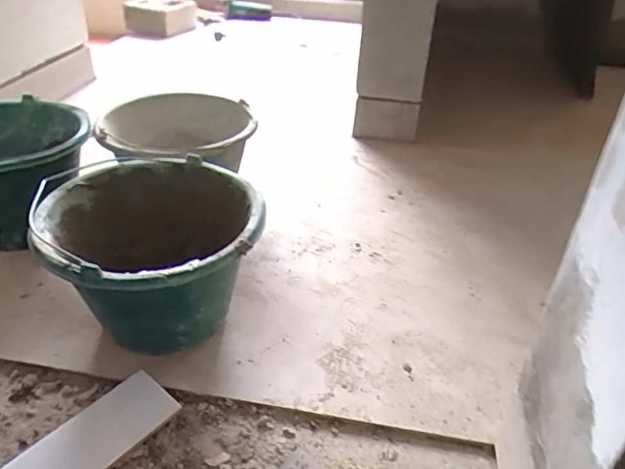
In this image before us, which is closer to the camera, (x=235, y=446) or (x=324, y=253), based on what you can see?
(x=235, y=446)

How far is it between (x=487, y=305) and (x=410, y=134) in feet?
1.752

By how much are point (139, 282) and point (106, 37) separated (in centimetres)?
153.0

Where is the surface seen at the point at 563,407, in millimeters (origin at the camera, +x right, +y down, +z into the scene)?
(195, 135, 402)

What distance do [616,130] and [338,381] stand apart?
0.418m

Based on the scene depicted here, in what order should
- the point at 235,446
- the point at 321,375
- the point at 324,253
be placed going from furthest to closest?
the point at 324,253
the point at 321,375
the point at 235,446

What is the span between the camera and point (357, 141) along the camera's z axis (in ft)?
3.845

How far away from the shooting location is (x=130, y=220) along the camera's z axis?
2.468 ft

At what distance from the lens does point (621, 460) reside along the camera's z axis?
0.317 metres

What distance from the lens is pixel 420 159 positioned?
1.100 m

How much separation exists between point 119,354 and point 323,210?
0.437m

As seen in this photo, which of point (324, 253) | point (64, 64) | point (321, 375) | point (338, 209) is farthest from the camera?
point (64, 64)

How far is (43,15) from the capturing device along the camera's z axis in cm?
118.1

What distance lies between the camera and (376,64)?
3.217 feet

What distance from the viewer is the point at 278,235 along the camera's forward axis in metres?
0.871

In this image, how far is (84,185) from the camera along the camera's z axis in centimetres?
66.6

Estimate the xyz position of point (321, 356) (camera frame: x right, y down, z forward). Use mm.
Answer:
(12, 158, 669)

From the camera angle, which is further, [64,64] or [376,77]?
[64,64]

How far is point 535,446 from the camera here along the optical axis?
1.474 ft

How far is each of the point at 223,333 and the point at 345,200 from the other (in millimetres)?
394

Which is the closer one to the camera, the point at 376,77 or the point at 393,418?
the point at 393,418

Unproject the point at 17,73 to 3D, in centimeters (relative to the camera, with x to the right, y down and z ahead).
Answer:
(-65.3, -35.6, 114.6)

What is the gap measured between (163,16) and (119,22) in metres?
0.188
